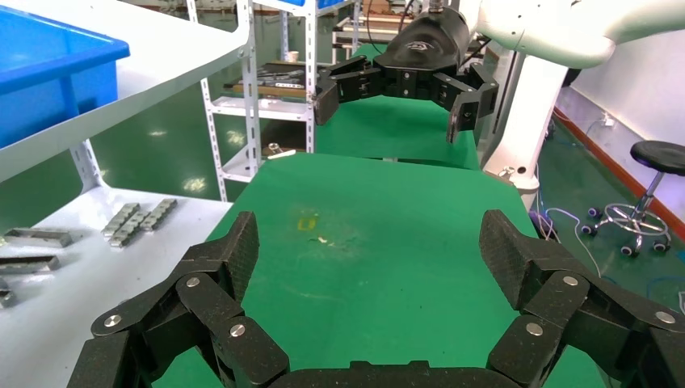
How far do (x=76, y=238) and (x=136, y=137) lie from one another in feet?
7.903

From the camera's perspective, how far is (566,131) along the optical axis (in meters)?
3.582

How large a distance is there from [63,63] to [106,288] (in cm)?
49.9

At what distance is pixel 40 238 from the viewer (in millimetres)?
724

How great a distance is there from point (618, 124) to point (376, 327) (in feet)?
10.835

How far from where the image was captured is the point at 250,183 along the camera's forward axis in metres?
0.764

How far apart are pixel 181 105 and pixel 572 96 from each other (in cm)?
389.9

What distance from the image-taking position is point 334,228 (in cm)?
65.4

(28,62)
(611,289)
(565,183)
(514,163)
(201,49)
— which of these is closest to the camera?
(611,289)

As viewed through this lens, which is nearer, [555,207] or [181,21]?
[181,21]

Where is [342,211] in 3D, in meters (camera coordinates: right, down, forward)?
(-0.001, 0.026, 0.702)

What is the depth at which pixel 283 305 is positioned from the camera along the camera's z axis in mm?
496

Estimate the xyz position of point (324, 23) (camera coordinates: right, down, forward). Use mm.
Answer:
(-233, -2132, 4270)

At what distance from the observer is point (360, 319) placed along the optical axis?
484mm

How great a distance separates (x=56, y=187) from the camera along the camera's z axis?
7.281 ft

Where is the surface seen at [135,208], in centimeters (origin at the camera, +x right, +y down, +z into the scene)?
(-50.2, 2.5, 84.2)

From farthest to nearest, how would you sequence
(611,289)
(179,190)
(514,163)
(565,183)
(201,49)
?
(565,183)
(179,190)
(514,163)
(201,49)
(611,289)

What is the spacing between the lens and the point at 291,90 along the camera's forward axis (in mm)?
1599

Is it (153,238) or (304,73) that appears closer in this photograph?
(153,238)

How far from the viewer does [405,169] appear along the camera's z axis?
0.863 metres

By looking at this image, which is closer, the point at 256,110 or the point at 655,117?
the point at 256,110

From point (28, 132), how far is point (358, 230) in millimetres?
476

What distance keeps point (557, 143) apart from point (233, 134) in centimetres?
297.0
